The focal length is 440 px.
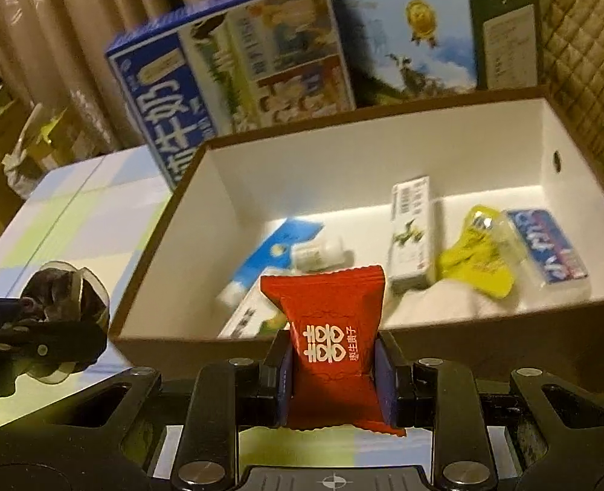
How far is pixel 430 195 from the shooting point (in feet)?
1.39

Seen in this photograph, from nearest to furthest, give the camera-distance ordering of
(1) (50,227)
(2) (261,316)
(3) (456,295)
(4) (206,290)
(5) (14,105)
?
(3) (456,295)
(2) (261,316)
(4) (206,290)
(1) (50,227)
(5) (14,105)

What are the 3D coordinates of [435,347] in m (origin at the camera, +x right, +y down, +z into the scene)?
(0.071, 0.055, 0.231)

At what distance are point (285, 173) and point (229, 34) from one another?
0.616ft

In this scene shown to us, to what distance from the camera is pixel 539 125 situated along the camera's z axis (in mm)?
379

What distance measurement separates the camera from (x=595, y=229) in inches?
11.18

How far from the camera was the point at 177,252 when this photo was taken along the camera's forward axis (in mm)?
376

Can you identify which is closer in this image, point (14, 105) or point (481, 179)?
point (481, 179)

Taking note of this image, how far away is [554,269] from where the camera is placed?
0.998ft

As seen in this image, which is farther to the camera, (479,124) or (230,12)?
(230,12)

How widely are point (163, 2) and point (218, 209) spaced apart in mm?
1285

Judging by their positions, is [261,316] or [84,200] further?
[84,200]

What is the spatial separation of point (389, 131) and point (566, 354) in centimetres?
26.1

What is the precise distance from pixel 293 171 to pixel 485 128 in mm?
195

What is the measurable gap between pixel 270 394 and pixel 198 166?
1.198 ft

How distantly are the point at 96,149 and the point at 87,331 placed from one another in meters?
1.34

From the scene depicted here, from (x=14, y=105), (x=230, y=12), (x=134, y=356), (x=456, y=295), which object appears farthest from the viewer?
(x=14, y=105)

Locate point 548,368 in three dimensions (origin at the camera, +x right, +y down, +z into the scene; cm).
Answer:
(14.8, 7.6, 24.0)

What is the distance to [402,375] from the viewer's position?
101 millimetres

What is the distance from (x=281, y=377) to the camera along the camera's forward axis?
0.10 metres

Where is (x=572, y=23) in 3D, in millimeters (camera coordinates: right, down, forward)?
(362, -302, 481)

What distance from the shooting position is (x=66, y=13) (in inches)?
57.04

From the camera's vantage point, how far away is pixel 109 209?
2.097 ft
